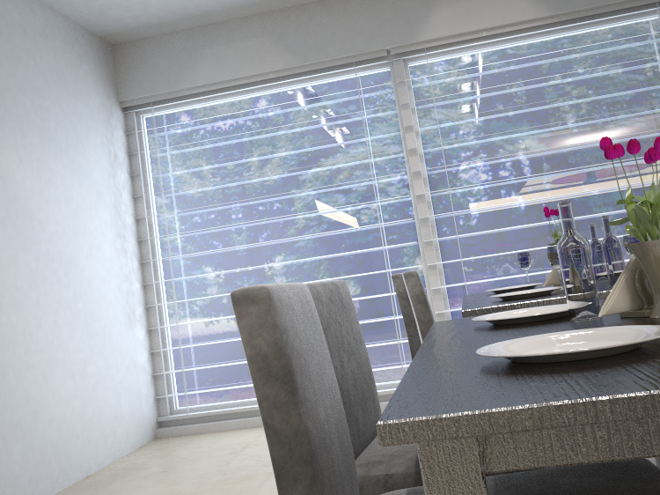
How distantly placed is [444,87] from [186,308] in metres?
2.14

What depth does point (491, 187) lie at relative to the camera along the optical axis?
4.68m

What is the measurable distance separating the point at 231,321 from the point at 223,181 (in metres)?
0.88

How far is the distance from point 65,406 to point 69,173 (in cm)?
121

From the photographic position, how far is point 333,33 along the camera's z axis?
15.4 ft

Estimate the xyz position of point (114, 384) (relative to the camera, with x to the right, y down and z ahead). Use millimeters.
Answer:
(-1195, 756, 4371)

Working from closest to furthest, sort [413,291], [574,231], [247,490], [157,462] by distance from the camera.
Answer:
[574,231] < [413,291] < [247,490] < [157,462]

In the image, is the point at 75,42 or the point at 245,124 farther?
the point at 245,124

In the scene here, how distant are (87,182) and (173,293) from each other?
0.99 meters

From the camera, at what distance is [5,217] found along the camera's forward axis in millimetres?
3508

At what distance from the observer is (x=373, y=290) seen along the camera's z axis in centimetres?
478

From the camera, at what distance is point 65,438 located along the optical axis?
3.79 metres

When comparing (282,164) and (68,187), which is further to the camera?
(282,164)

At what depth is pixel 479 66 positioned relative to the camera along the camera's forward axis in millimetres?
4705

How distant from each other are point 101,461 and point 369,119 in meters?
2.48

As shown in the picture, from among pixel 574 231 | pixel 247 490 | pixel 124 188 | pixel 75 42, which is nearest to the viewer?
pixel 574 231

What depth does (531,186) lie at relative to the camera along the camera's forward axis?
464 cm

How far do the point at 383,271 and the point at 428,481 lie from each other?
3999 mm

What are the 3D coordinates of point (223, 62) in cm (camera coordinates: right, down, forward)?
(-67, -117, 481)

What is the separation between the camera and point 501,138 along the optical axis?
4671mm

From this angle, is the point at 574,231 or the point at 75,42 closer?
the point at 574,231

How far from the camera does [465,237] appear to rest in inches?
185

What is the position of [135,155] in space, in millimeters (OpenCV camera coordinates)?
(-1260, -596, 4985)
